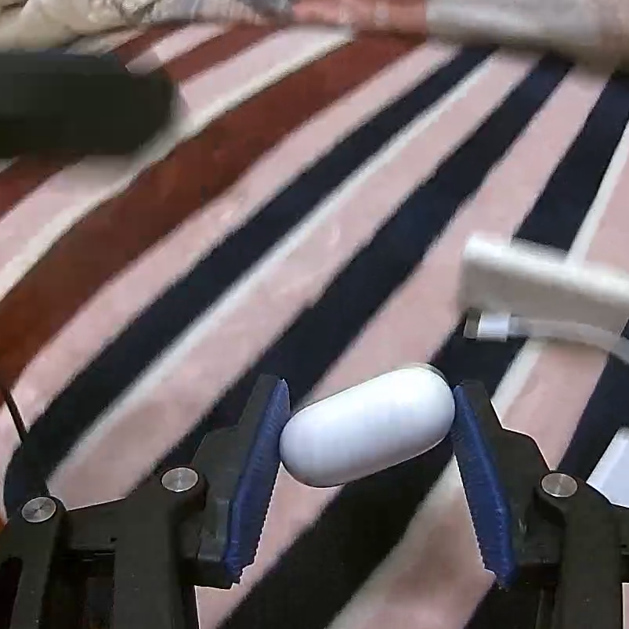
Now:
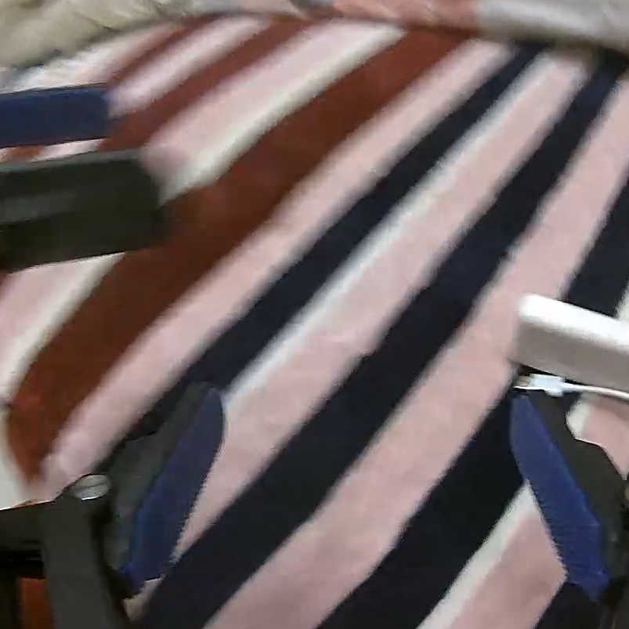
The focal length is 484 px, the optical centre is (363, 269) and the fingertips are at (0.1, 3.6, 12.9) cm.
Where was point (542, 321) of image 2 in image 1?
[489, 261]
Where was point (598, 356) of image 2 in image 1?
[545, 294]
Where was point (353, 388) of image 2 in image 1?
[296, 336]
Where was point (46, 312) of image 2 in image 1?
[0, 279]
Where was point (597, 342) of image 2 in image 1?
[544, 281]
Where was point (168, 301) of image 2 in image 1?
[120, 263]
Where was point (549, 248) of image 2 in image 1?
[492, 213]
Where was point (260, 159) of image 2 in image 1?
[216, 143]
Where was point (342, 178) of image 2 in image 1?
[292, 158]
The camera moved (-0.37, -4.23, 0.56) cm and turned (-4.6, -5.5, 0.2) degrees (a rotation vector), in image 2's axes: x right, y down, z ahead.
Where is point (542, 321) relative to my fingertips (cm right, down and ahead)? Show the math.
Same point in image 1: (489, 261)
Lens distortion: small
Corrected for the turn = (489, 261) rotated by (4.6, 5.5, -0.2) degrees = (541, 221)
Disparity in y = 221 - 321 = -100 px
Pixels from centre = 221 - 269 = -48 px
Depth = (focal length · move down - pixels from centre · move ahead) / disparity = (484 · (-4.23) - (-48) · 0.56) / (-100) = (-2047.32 - (-26.88)) / (-100) = -2020.44 / (-100) = 20.2 cm
Right of the camera ≈ 7.9 cm
Down from the camera ≈ 2.3 cm
Offset = (right, down, depth) - fingertips = (7.9, 2.3, 20.2) - (0.1, 3.6, 12.9) = (7.8, -1.3, 7.3) cm
Between the fingers? no
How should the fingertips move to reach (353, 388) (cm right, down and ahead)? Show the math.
Same point in image 1: (296, 336)
Lens distortion: small
Corrected for the turn = (296, 336) rotated by (4.6, 5.5, -0.2) degrees = (343, 296)
Disparity in y = 296 - 388 = -92 px
Pixels from centre = 296 - 269 = 27 px
Depth = (focal length · move down - pixels from centre · move ahead) / disparity = (484 · (-4.23) - 27 · 0.56) / (-92) = (-2047.32 - 15.12) / (-92) = -2062.44 / (-92) = 22.4 cm
Right of the camera = (x - centre x) · depth / focal length = (353 - 363) · 22.4 / 484 = -0.5 cm
Down from the camera = (y - centre y) · depth / focal length = (388 - 269) · 22.4 / 484 = 5.5 cm
Offset = (right, down, depth) - fingertips = (-0.5, 5.5, 22.4) - (0.1, 3.6, 12.9) = (-0.6, 1.9, 9.5) cm
Between the fingers? no
